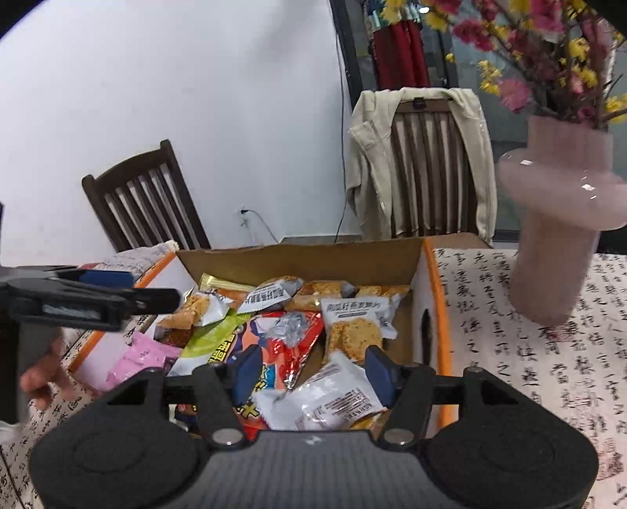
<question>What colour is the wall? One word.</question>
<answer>White</answer>
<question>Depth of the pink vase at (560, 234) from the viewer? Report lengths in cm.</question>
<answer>17.9 cm</answer>
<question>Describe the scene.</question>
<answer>An open cardboard box full of packaged snacks sits on a table covered with a cloth printed with dark characters. A vase of flowers stands to the right, and two wooden chairs are behind the table. A black gripper is in the foreground, and a hand holds a black device at the left.</answer>
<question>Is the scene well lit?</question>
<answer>Yes, the scene is brightly and fairly evenly lit.</answer>
